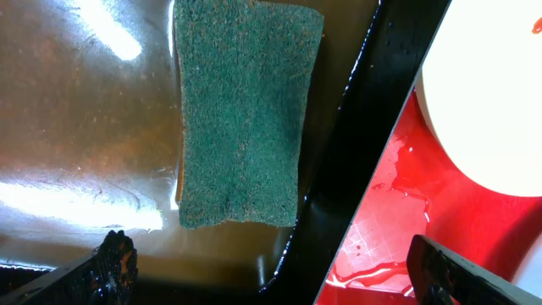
With respect to the gripper tips, the lateral displacement of the green sponge is 1.1 centimetres left.
Projected onto the approach axis, the distance from the fingertips to the green sponge comes to 5.8 centimetres.
The vertical component of the green sponge's offset from the gripper axis, in the wrist image, is 3.2 centimetres up.
